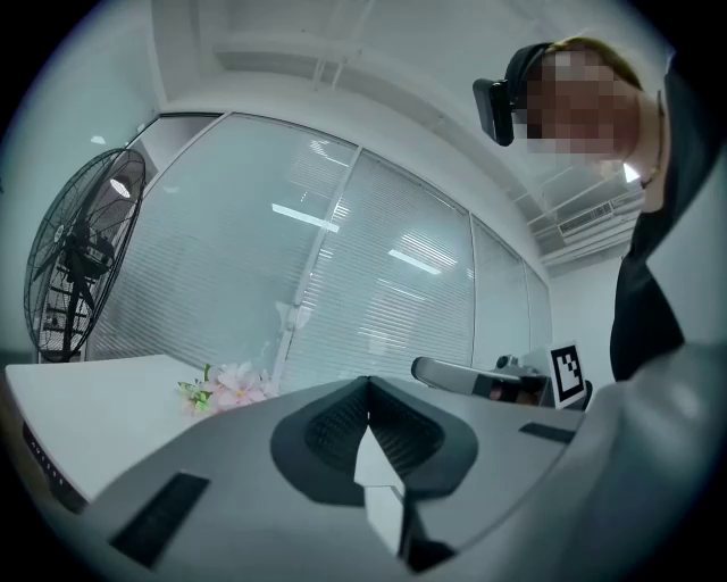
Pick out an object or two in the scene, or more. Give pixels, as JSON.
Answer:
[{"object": "fan", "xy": [85, 263]}]

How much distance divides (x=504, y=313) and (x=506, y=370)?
1.465m

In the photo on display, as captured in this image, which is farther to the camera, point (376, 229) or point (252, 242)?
point (376, 229)

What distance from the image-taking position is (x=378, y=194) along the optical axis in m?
0.985

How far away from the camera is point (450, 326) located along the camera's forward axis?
0.941 meters

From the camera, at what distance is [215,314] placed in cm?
55.6

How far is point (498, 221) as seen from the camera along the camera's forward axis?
4.999 feet

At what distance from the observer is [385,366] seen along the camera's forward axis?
759mm

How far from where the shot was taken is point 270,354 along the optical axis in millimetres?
604

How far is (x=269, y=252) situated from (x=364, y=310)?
0.499 meters

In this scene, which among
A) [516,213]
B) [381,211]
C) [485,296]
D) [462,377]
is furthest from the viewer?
[516,213]

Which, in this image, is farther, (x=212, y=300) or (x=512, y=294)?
(x=512, y=294)

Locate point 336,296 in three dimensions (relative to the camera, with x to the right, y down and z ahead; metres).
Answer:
(-0.123, 0.019, 0.754)

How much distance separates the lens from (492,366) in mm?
1011

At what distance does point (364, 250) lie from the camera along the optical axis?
0.854m

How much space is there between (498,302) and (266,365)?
1602 mm

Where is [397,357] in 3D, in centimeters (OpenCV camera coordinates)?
(15.8, 31.8, 78.7)

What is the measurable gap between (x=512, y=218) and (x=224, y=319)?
300.8cm
